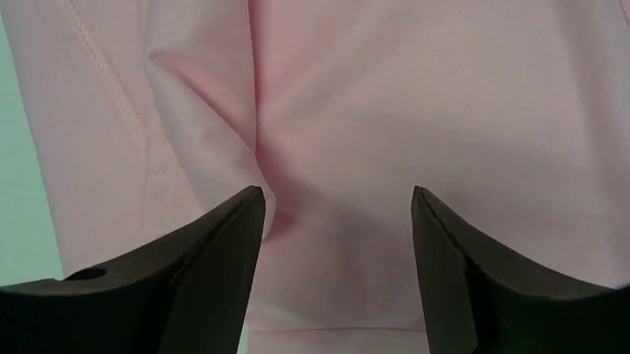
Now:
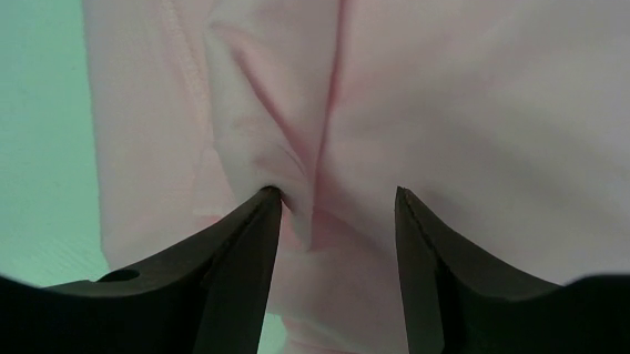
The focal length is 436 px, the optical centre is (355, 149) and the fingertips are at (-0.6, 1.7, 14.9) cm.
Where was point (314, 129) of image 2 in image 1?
[253, 127]
